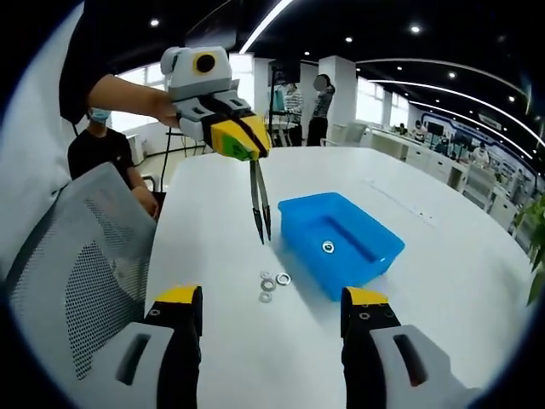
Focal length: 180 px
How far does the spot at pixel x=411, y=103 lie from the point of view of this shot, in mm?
4537

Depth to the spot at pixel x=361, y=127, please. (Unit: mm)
2288

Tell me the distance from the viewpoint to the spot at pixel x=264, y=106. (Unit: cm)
398.6

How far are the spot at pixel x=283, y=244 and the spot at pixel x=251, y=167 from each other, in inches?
6.2

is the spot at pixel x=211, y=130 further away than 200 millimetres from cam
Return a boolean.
False

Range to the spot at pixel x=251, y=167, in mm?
150

